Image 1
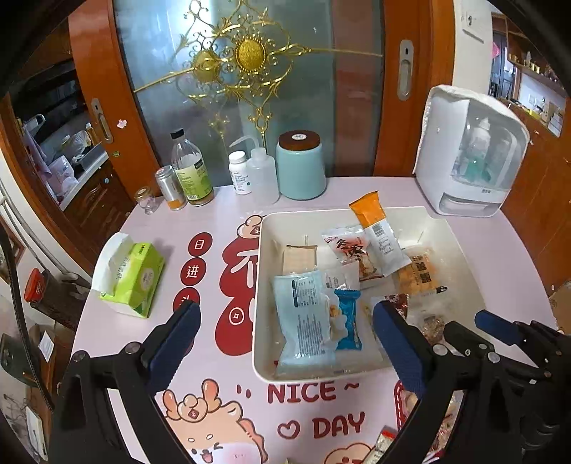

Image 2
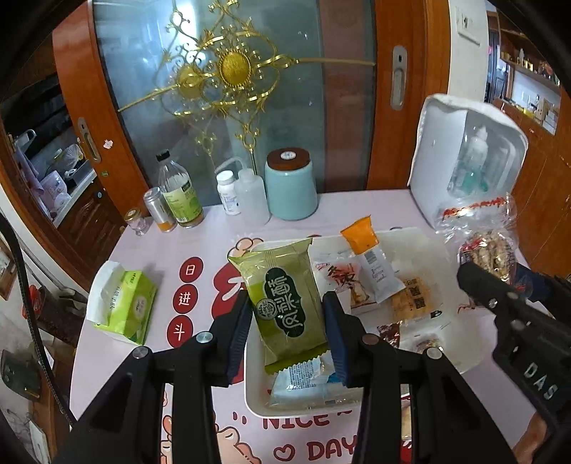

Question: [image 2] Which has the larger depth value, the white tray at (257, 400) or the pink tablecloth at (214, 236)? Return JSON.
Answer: {"estimate": "pink tablecloth"}

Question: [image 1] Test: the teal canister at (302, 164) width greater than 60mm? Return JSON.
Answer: {"estimate": true}

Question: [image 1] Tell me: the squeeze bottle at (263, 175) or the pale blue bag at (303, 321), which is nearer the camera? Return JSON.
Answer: {"estimate": "pale blue bag"}

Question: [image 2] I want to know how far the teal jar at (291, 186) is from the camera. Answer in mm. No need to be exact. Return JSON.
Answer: {"estimate_mm": 417}

